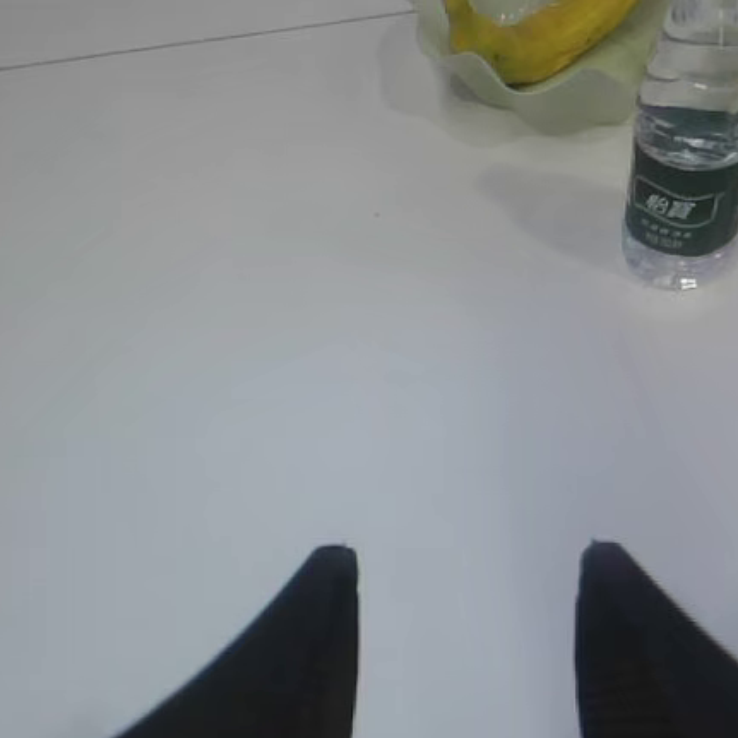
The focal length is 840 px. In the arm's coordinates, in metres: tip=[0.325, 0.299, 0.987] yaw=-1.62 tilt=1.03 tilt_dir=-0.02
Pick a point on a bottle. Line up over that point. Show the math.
Bottle: pixel (708, 89)
Going straight down, the gripper lands: below the picture
Error right in the picture ≈ 0.101 m
Error up in the picture ≈ 0.278 m
Picture right, in the arm's axes = (cos(yaw), sin(yaw)) = (cos(-1.62), sin(-1.62)) = (-0.049, -0.999)
Picture up, in the arm's axes = (-sin(yaw), cos(yaw)) = (0.999, -0.049)
Move = error right · picture right + error up · picture up = 0.101 · (-0.049, -0.999) + 0.278 · (0.999, -0.049) = (0.273, -0.115) m
Target = tip + move = (0.325, 0.299) + (0.273, -0.115) = (0.598, 0.184) m
Length of the move = √(0.273² + (-0.115)²) = 0.296 m
Lined up before the move (within 0.02 m)? 0.296 ≥ 0.02, so no
